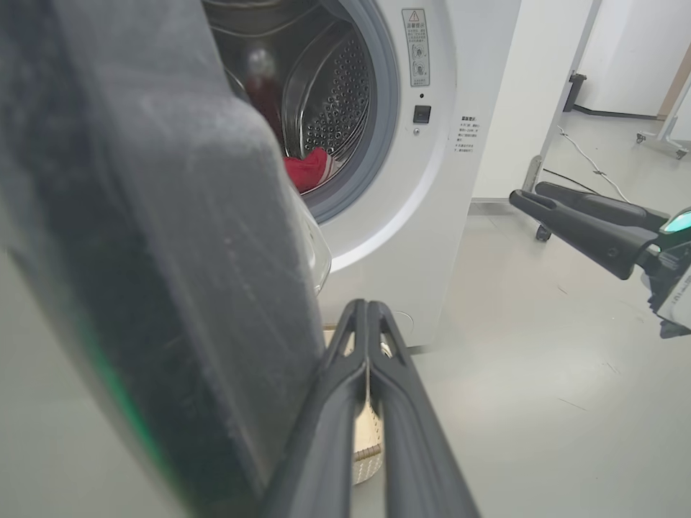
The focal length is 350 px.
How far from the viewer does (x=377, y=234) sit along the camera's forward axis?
0.517 meters

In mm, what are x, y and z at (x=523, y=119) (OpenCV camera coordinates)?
(522, -410, 1000)

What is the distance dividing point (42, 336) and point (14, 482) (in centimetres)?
22.8

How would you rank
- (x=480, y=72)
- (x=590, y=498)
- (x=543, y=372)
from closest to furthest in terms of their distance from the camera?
1. (x=480, y=72)
2. (x=590, y=498)
3. (x=543, y=372)

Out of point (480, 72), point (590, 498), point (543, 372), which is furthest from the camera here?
point (543, 372)

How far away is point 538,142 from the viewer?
1046mm

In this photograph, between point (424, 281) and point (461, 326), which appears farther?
point (461, 326)

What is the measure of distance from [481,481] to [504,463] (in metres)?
0.062

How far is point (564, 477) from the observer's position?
22.35 inches

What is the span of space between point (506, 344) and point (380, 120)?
63.4cm

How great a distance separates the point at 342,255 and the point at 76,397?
1.429 feet

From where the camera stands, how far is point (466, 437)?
59.4cm

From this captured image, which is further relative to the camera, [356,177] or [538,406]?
[538,406]

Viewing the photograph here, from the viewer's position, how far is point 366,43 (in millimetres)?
377

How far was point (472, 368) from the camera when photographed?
724mm

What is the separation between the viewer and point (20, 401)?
488 mm

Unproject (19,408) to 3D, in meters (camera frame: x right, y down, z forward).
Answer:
(-0.442, 0.203, 0.481)

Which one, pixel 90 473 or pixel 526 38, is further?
pixel 526 38

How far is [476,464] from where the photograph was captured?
0.555 metres

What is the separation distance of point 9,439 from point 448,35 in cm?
72.2

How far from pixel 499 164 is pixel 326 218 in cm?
81.9

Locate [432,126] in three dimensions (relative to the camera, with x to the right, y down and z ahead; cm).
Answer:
(10.9, -16.5, 43.6)

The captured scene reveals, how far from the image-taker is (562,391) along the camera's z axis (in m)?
0.725
